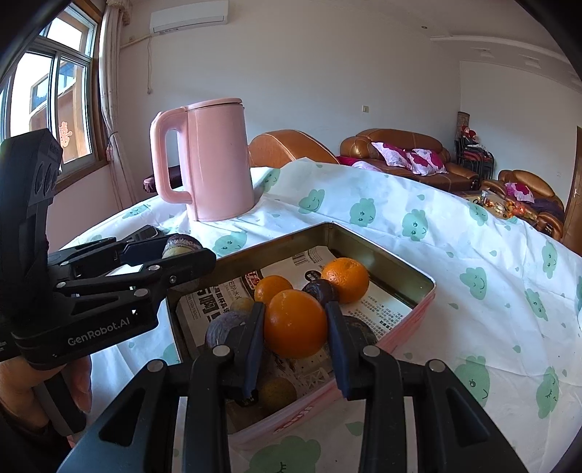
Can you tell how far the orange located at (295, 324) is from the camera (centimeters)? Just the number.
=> 10
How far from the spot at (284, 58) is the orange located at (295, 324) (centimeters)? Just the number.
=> 268
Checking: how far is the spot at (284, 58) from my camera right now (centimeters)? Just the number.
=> 175
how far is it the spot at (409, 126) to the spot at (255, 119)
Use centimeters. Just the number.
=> 228
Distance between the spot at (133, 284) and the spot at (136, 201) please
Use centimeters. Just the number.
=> 222
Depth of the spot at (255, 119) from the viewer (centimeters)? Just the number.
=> 203
